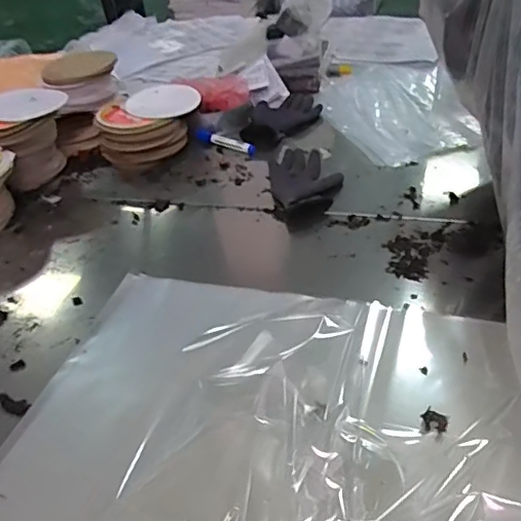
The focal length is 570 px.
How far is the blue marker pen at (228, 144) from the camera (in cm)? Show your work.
Edges: (194, 133), (255, 151)
Real size across the line of sight ~ 12.0 cm
Size in pixels = sqrt((255 - 194)**2 + (151 - 133)**2) = 64 px
Distance from the camera = focal length * real size / size in pixels = 570 * 12.0 / 64 = 106.9 cm
